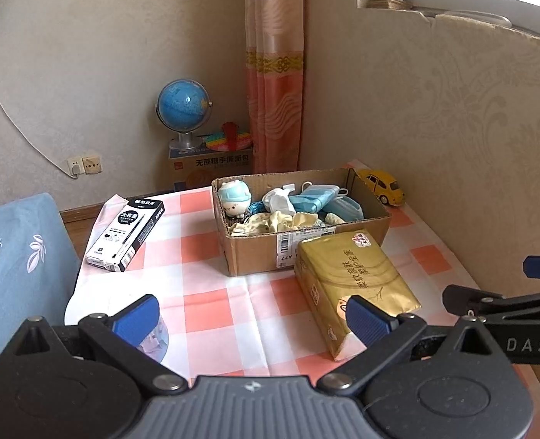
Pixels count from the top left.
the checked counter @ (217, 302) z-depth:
0.33 metres
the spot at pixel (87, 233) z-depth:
1.22 metres
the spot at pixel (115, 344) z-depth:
0.07 metres
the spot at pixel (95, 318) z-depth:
0.08 metres
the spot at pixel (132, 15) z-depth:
0.85 metres
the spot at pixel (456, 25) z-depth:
0.29 metres
